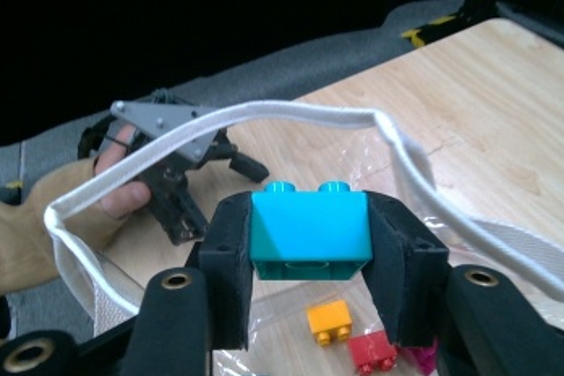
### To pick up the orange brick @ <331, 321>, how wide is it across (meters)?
0.03 m

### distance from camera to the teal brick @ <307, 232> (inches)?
4 in

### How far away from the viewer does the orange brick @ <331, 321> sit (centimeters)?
26 cm

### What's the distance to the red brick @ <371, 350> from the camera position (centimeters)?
25 cm

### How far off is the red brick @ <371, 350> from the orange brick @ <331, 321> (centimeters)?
3 cm

